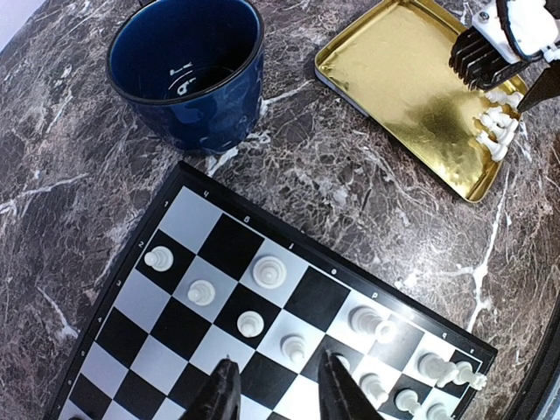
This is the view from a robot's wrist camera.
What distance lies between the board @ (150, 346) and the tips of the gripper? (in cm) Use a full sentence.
Measured at the fingertips, my distance to the board @ (150, 346) is 12.0 centimeters.
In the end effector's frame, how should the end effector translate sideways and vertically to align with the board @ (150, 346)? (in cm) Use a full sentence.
The in-plane displacement from the gripper axis to the board @ (150, 346) amounts to 8.3 centimeters to the left and 6.4 centimeters down.
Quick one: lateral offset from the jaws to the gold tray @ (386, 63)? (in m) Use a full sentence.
Compared with the fingertips, the gold tray @ (386, 63) sits off to the side by 0.095 meters to the right.
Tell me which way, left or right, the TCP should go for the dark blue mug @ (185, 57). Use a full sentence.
Relative to my fingers, the dark blue mug @ (185, 57) is on my left.
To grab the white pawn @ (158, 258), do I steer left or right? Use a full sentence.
Relative to the gripper, the white pawn @ (158, 258) is on the left.
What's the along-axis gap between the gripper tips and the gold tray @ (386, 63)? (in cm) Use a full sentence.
For the fingertips to be even with the gold tray @ (386, 63), the arm must advance 19.8 centimeters.
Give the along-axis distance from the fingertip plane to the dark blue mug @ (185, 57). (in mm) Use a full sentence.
Along the gripper's pointing direction, the dark blue mug @ (185, 57) lies ahead of the fingertips by 164 millimeters.
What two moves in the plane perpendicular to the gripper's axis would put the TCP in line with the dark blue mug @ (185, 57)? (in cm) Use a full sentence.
Aligning the claw with the dark blue mug @ (185, 57) in the tool frame takes 6.8 centimeters to the left and 11.1 centimeters up.
